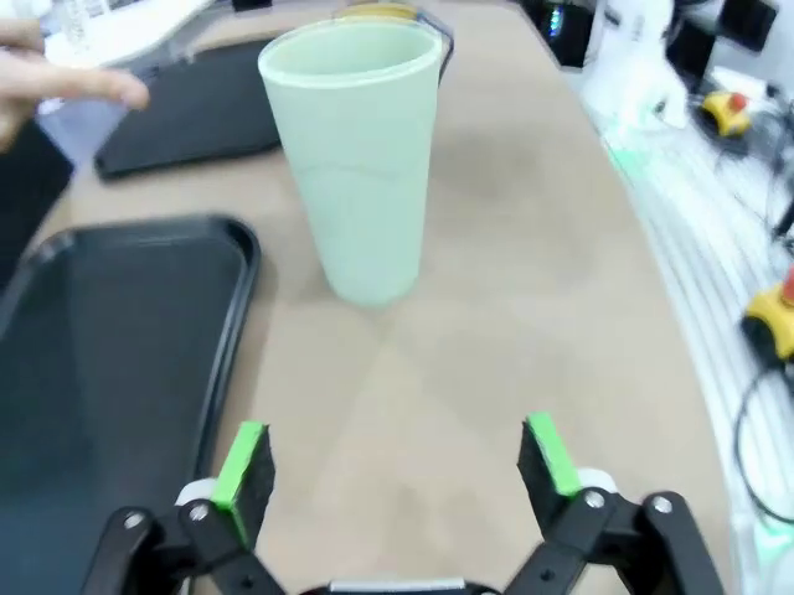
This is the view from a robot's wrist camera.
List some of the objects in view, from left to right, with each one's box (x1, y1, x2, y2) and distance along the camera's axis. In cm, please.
1. black plastic tray: [0, 216, 261, 595]; 27.9 cm
2. light green plastic cup: [258, 17, 443, 306]; 16.9 cm

